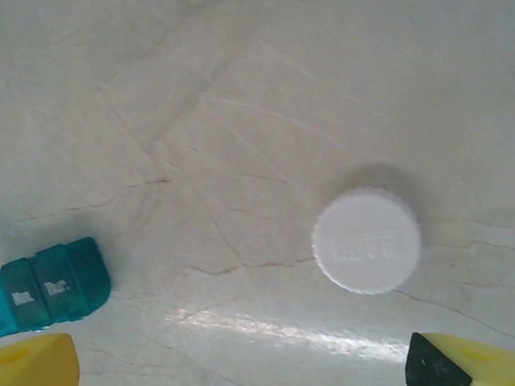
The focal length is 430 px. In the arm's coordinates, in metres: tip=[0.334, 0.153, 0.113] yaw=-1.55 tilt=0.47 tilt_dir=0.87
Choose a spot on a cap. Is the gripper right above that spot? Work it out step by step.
Cap: pixel (368, 241)
Where the gripper would land: (318, 249)
Error right in the image ≈ 0.019 m
Error up in the image ≈ 0.005 m
Image right, in the arm's axes = (cos(yaw), sin(yaw)) = (cos(-1.55), sin(-1.55)) = (0.021, -1.000)
Image up, in the arm's axes = (-sin(yaw), cos(yaw)) = (1.000, 0.021)
Move = error right × image right + error up × image up = 0.019 × (0.021, -1.000) + 0.005 × (1.000, 0.021) = (0.005, -0.019) m
Target = tip + move = (0.334, 0.153) + (0.005, -0.019) = (0.339, 0.134) m
Length of the move = √(0.005² + (-0.019)²) = 0.01965 m
Lined up (within 0.02 m)? 0.01965 < 0.02, so yes
